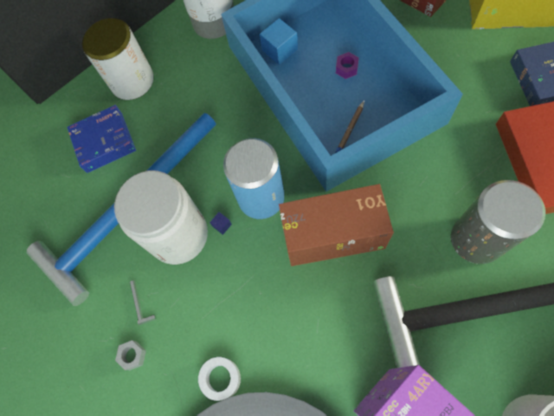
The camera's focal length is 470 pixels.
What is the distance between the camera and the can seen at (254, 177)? 556 millimetres
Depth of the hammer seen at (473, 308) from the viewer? 581 millimetres
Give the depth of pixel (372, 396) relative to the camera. 520 millimetres
